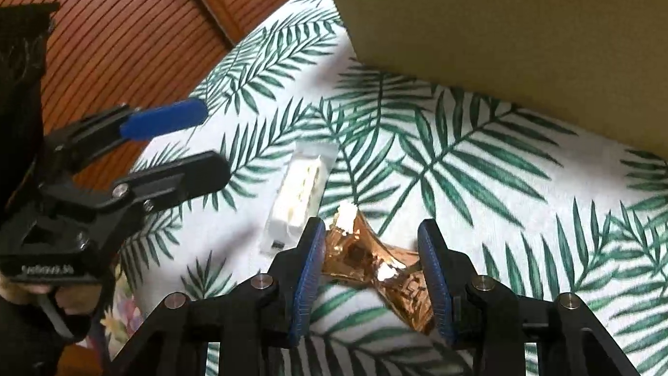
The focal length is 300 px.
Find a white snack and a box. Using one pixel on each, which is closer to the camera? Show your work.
White snack: pixel (301, 195), depth ≈ 15.3 cm
Box: pixel (547, 12), depth ≈ 9.9 cm
Compare the depths: 9.9 < 15.3
Closer: box
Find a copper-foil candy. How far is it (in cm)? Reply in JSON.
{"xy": [373, 258], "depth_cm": 12.4}
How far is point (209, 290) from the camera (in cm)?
14.9
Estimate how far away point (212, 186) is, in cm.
11.3
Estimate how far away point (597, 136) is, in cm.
13.1
